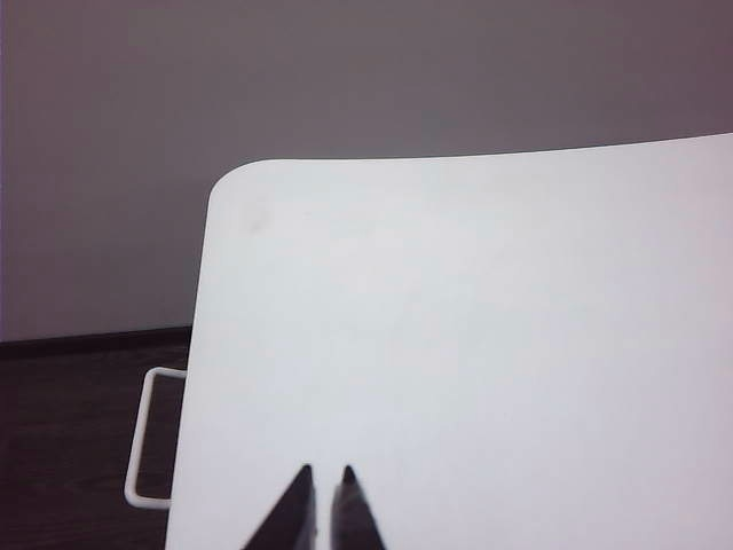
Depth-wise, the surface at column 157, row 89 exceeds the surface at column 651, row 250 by 343 millimeters.
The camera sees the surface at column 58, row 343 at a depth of 1145 millimeters.
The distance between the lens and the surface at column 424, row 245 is 378 millimeters.
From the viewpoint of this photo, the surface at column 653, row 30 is 703 millimeters away.
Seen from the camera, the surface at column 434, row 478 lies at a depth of 262 millimeters.
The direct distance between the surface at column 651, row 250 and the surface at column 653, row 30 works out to 490 millimeters.
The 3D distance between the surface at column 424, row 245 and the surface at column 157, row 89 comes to 528 millimeters.
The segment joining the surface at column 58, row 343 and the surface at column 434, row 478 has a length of 1143 millimeters.
